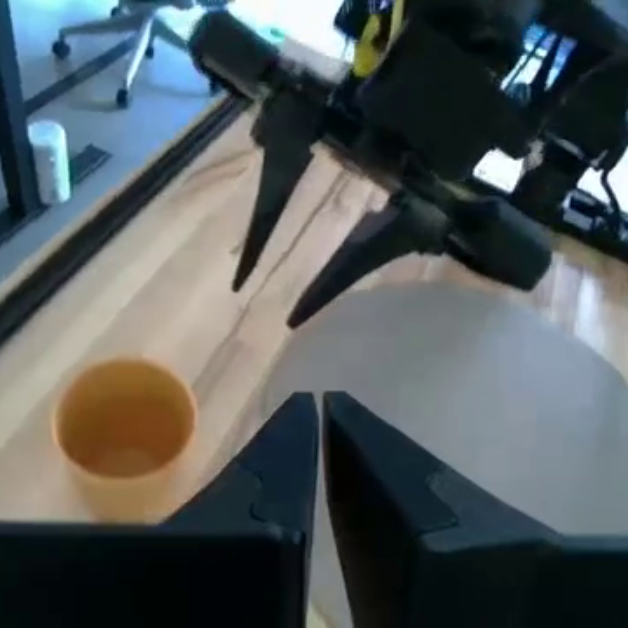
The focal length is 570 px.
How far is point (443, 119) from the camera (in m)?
0.192
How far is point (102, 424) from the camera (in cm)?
36.0
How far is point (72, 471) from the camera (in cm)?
29.7
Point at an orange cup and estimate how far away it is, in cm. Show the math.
Location: (126, 409)
Opposite edges: (90, 504), (147, 362)
Size in pixels = sqrt((147 - 90)**2 + (504 - 362)**2) = 153 px
Real size ~ 8.7 cm
Depth = focal length * real size / size in pixels = 570 * 8.7 / 153 = 32.4 cm
